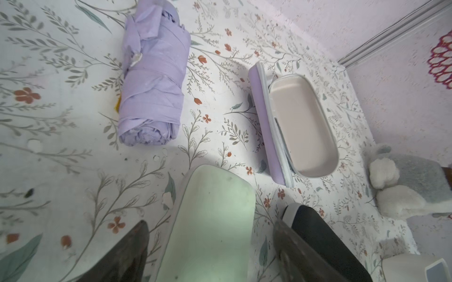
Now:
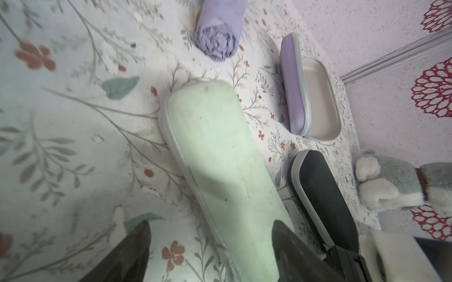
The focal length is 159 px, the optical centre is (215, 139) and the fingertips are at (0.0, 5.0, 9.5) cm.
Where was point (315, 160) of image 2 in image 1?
[307, 220]
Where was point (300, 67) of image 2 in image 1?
[270, 111]
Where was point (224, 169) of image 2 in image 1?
out of view
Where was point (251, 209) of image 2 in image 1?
out of view
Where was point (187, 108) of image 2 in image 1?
out of view
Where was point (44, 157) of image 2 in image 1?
out of view
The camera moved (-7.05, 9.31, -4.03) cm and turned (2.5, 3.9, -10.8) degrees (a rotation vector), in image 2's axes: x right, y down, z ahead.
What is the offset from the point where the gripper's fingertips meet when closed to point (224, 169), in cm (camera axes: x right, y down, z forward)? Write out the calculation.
Match in image 1: out of view, so can't triangulate
Estimated depth ≈ 12.8 cm
Right of the camera = (x - centre x) × depth / focal length = (224 - 215) × 12.8 / 159 = 0.7 cm
Down from the camera = (y - centre y) × depth / focal length = (169 - 139) × 12.8 / 159 = 2.4 cm
From the fingertips = (right, down, depth) - fingertips = (0.7, 2.4, 12.8) - (0.0, 5.0, 9.5) = (0.7, -2.6, 3.3) cm
Would the fingertips close on that exact spot? no
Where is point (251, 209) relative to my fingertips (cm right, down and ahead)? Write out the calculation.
Match in image 1: out of view, so can't triangulate
Estimated depth ≈ 13.3 cm
Right of the camera ≈ 3.0 cm
Down from the camera ≈ 5.5 cm
From the fingertips = (right, down, depth) - fingertips = (3.0, 5.5, 13.3) - (0.0, 5.0, 9.5) = (3.0, 0.5, 3.8) cm
Would the fingertips close on that exact spot? no
